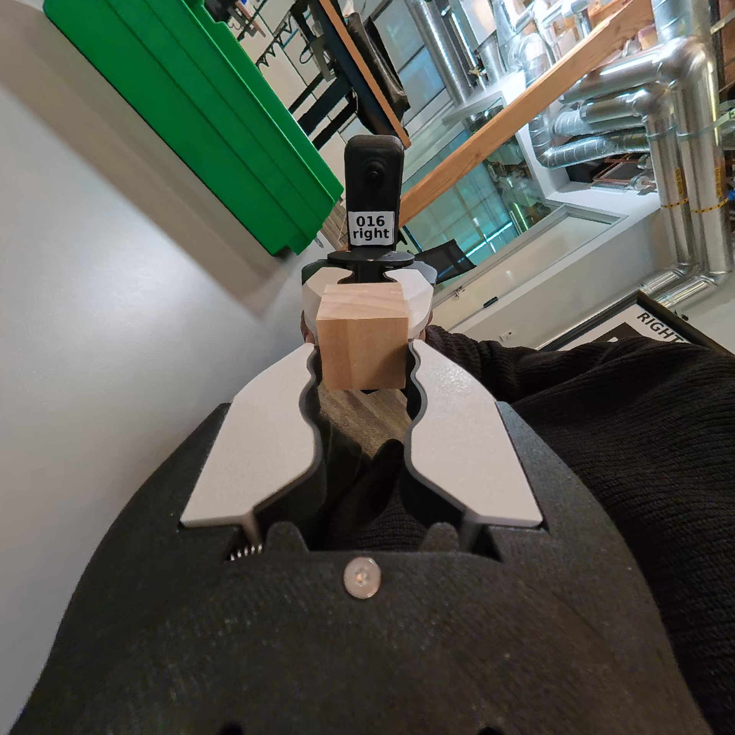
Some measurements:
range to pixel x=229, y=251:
304 mm
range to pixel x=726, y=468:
206 mm
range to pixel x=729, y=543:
174 mm
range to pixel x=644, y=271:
2754 mm
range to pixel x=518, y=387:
389 mm
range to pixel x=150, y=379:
164 mm
